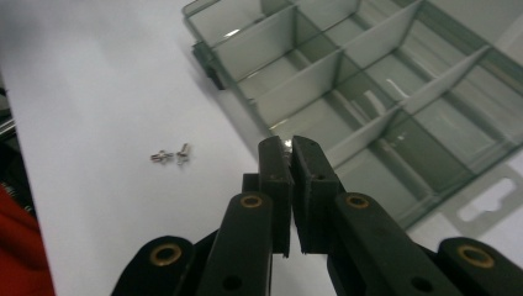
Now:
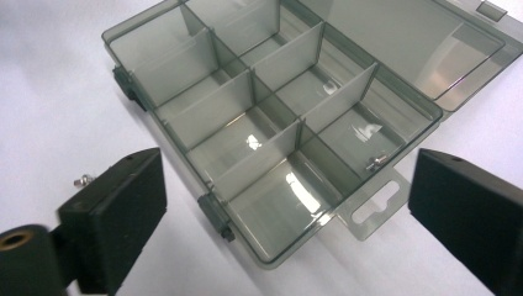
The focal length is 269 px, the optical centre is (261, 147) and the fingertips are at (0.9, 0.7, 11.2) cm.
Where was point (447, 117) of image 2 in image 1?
out of view
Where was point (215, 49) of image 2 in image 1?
[294, 28]
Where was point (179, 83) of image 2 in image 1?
[254, 62]
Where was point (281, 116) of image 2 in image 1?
[369, 101]
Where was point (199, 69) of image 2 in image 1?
[274, 48]
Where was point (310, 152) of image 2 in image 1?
[396, 142]
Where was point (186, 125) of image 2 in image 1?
[269, 105]
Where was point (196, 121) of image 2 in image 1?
[278, 102]
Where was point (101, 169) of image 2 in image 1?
[175, 145]
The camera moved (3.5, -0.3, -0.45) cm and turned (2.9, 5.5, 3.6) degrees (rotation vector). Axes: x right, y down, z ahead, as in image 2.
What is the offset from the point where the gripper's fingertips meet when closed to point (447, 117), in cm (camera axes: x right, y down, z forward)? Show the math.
Match in image 1: out of view, so can't triangulate
Estimated depth ≈ 18.4 cm
Right of the camera ≈ 12.9 cm
Down from the camera ≈ -2.1 cm
From the fingertips = (right, down, depth) − fingertips = (12.9, -2.1, 18.4) − (0.9, 0.7, 11.2) = (12.0, -2.8, 7.2) cm
Between the fingers? no
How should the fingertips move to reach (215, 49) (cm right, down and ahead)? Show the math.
Match in image 1: (294, 28)
Lens distortion: small
Corrected for the turn = (294, 28) rotated by (-2.9, -5.5, -3.6) degrees = (261, 44)
Shift in x = 261 − 215 = 46 px
Pixels from centre = 261 − 261 = 0 px
Depth = (focal length × move right − pixels from centre × move ahead) / shift = (269 × 3.5 − 0 × (-0.45)) / 46 = (941.5 − 0) / 46 = 941.5 / 46 = 20.5 cm
Right of the camera = (x − centre x) × depth / focal length = (215 − 261) × 20.5 / 269 = -3.5 cm
Down from the camera = (y − centre y) × depth / focal length = (49 − 147) × 20.5 / 269 = -7.5 cm
From the fingertips = (right, down, depth) − fingertips = (-3.5, -7.5, 20.5) − (0.9, 0.7, 11.2) = (-4.4, -8.2, 9.3) cm
Between the fingers? no
